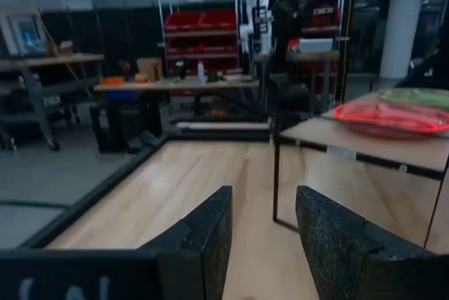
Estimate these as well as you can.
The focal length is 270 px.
Prompt: left or right of the jaws: the red plate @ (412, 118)
Response: right

Prompt: The red plate — how far ahead of the fingertips along the approach axis? No need to be exact.
Response: about 12 in

